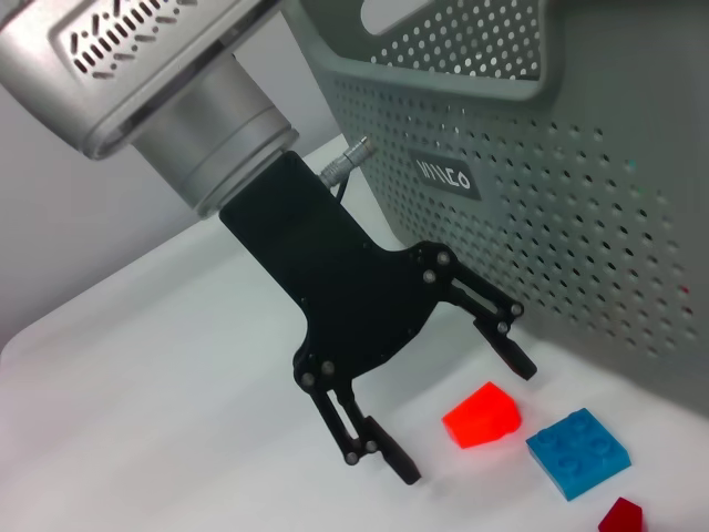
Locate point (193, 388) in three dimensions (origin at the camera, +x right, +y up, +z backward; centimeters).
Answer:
(-11.4, -8.1, -45.8)

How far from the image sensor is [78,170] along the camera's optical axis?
2.163 feet

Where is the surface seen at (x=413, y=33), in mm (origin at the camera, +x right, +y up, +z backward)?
(37, 165, -473)

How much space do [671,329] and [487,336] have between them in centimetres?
8.1

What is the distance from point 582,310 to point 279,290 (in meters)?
0.269

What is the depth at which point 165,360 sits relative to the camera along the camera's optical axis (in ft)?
1.652

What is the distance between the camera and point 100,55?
217 millimetres

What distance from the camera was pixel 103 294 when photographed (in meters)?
0.648

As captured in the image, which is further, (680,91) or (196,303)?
(196,303)

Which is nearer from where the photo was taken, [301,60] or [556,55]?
[556,55]

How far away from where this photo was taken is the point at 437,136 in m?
0.304

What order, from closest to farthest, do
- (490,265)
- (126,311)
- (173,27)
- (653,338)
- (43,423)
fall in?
(173,27), (653,338), (490,265), (43,423), (126,311)

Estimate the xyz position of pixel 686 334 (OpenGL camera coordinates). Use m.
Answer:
(0.120, -0.024, -0.251)

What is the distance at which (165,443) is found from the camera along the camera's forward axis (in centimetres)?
42.4

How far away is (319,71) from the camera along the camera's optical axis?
387mm

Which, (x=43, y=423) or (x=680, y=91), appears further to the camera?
(x=43, y=423)

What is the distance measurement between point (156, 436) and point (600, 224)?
313 mm

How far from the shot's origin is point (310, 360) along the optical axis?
0.282 m

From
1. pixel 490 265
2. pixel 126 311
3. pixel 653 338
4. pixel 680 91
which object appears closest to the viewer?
pixel 680 91

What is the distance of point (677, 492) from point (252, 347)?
287mm

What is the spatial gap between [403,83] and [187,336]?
0.306m

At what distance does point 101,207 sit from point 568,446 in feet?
1.786

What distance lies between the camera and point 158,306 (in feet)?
1.898
